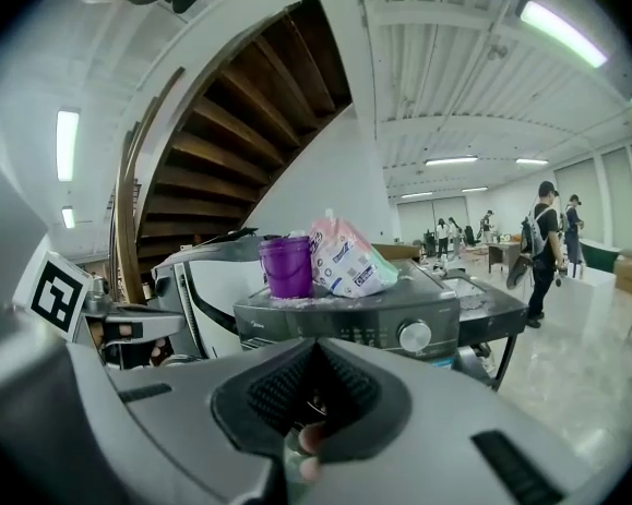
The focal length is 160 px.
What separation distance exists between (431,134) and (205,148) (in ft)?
10.69

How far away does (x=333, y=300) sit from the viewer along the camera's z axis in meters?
0.38

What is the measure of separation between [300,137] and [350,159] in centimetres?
61.7

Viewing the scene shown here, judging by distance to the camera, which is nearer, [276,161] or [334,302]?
[334,302]

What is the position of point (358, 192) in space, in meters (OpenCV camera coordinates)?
(0.452, -0.644, 1.676)

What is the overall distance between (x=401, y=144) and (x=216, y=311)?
3.58 m

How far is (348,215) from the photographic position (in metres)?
1.73

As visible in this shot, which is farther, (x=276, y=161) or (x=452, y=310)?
(x=276, y=161)

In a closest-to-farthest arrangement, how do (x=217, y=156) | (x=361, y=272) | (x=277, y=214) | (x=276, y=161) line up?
(x=361, y=272) < (x=217, y=156) < (x=276, y=161) < (x=277, y=214)

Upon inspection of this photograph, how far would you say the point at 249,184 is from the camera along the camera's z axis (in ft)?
5.73

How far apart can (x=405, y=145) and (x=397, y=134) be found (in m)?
0.67

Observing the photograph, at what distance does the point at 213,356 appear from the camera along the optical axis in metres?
0.64

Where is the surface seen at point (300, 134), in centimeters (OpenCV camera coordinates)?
(-17.6, -132.2, 162.7)

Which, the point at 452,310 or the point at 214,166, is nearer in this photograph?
the point at 452,310

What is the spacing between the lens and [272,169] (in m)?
1.80

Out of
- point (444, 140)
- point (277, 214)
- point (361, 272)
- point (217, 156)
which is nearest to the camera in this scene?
point (361, 272)

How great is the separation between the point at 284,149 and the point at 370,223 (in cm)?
125.7

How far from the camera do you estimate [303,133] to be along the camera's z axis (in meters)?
1.63

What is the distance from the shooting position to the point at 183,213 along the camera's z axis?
124.2cm

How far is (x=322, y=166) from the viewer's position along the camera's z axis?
169.8cm

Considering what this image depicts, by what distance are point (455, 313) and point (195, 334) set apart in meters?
0.98

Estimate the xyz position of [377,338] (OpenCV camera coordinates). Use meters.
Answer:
(0.124, 0.176, 0.299)

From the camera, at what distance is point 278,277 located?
17.68 inches
